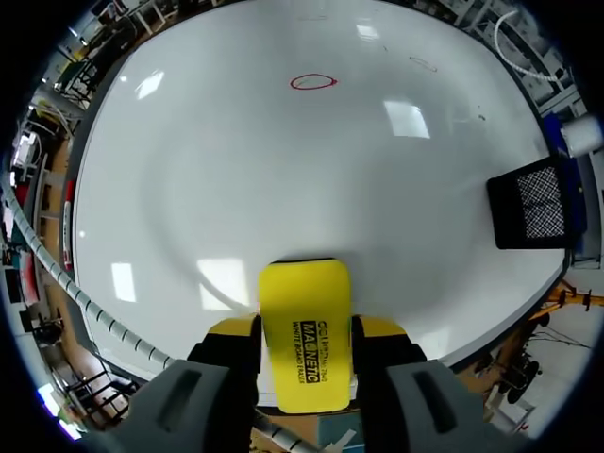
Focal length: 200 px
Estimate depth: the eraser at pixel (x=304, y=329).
Roughly 9.9 cm from the viewpoint.
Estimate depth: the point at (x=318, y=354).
Roughly 9.7 cm from the viewpoint.
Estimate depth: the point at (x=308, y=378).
Roughly 9.6 cm from the viewpoint.
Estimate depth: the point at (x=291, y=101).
Roughly 13.8 cm from the viewpoint.
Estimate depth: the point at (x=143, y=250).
Roughly 12.8 cm from the viewpoint.
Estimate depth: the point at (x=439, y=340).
Roughly 12.3 cm from the viewpoint.
